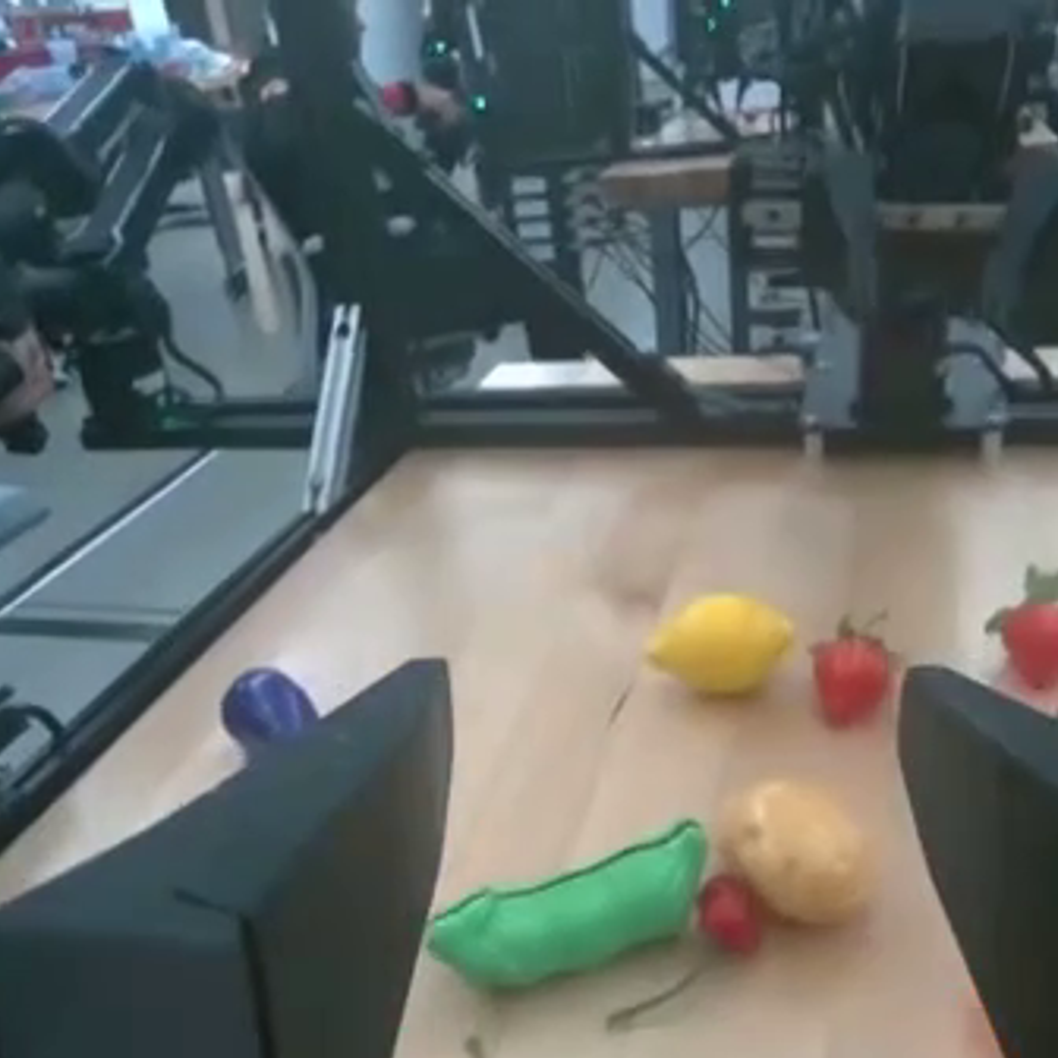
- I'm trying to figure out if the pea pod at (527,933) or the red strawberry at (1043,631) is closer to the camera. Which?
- The pea pod is closer.
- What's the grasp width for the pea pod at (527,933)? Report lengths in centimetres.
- Just about 2.8 centimetres.
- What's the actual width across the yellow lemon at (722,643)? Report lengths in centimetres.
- About 4.6 centimetres, judging by the image.
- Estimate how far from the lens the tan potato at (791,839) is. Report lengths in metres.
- Roughly 0.323 metres.
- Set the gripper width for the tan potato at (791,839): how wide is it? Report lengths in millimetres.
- That'd be about 52 millimetres.
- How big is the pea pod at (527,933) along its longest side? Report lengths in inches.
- close to 3.3 inches
